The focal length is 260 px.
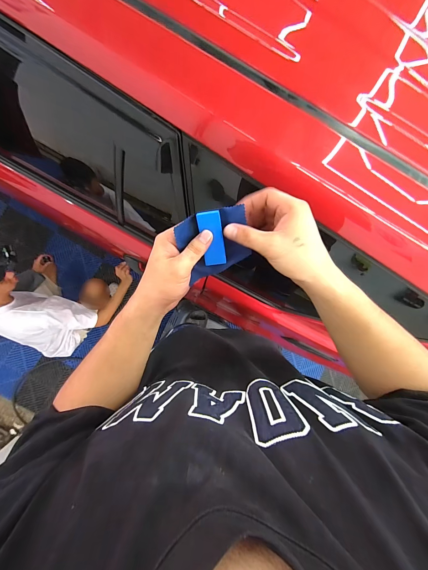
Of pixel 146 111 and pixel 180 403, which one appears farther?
pixel 146 111

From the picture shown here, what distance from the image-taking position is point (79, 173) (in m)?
1.18

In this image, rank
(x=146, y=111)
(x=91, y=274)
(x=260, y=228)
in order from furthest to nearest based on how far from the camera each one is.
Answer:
(x=91, y=274) → (x=146, y=111) → (x=260, y=228)

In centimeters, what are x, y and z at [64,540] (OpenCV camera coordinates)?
(-9.0, 15.4, 15.7)

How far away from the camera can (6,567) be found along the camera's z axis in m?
0.15

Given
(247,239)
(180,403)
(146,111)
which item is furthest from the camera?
(146,111)

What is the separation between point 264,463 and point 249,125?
0.84m

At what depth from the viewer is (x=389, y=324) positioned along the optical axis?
32.0 cm

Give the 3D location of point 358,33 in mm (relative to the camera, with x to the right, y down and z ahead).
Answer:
(357, -624, 646)

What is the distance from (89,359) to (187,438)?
0.645 feet

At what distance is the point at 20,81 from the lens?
3.923 ft

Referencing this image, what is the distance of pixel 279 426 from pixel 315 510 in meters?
0.07

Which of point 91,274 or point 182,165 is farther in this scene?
point 91,274

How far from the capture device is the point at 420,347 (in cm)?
32.4

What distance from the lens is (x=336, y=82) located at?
0.72 meters

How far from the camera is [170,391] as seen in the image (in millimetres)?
303

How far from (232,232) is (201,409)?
0.632 feet

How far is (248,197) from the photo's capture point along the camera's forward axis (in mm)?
325

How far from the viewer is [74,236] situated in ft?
6.62

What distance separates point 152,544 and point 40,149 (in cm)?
180.5

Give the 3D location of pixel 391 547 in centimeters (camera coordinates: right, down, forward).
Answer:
(9.9, 14.6, 14.5)

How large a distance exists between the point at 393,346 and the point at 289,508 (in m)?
0.23

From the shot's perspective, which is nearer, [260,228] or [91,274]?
[260,228]
